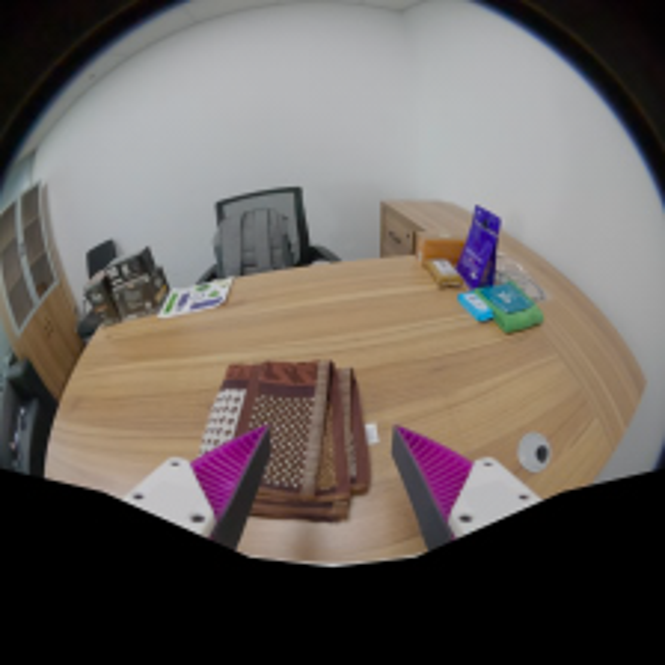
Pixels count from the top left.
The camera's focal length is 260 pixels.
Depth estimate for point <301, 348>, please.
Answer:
43.9 centimeters
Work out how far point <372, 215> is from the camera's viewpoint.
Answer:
165.0 centimeters
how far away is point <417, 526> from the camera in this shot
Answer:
20.9 centimeters
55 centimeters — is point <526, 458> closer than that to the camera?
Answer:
Yes
